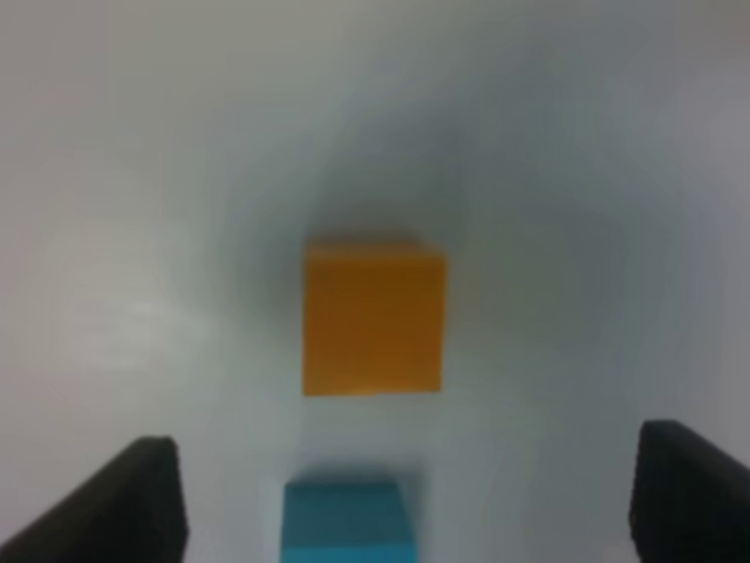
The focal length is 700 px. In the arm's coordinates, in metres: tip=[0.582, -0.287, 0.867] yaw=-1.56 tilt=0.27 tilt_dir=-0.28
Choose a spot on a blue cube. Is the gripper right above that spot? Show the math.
Blue cube: pixel (349, 522)
Going straight down, the gripper lands at: (365, 359)
Error right in the image ~ -0.004 m
Error up in the image ~ -0.056 m
Image right, in the arm's axes = (cos(yaw), sin(yaw)) = (cos(-1.56), sin(-1.56)) = (0.011, -1.000)
Image up, in the arm's axes = (-sin(yaw), cos(yaw)) = (1.000, 0.011)
Move = error right * image right + error up * image up = -0.004 * (0.011, -1.000) + (-0.056) * (1.000, 0.011) = (-0.056, 0.003) m
New position = tip + move = (0.582, -0.287) + (-0.056, 0.003) = (0.526, -0.284) m
Length of the move = sqrt((-0.056)**2 + 0.003**2) = 0.056 m
Lined up (within 0.02 m)? 0.056 >= 0.02, so no
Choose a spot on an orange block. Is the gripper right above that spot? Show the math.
Orange block: pixel (373, 296)
Going straight down, the gripper lands at: (365, 359)
Error right in the image ~ 0.002 m
Error up in the image ~ 0.018 m
Image right, in the arm's axes = (cos(yaw), sin(yaw)) = (cos(-1.56), sin(-1.56)) = (0.011, -1.000)
Image up, in the arm's axes = (-sin(yaw), cos(yaw)) = (1.000, 0.011)
Move = error right * image right + error up * image up = 0.002 * (0.011, -1.000) + 0.018 * (1.000, 0.011) = (0.018, -0.002) m
New position = tip + move = (0.582, -0.287) + (0.018, -0.002) = (0.600, -0.289) m
Length of the move = sqrt(0.018**2 + (-0.002)**2) = 0.018 m
Lined up (within 0.02 m)? 0.018 < 0.02, so yes
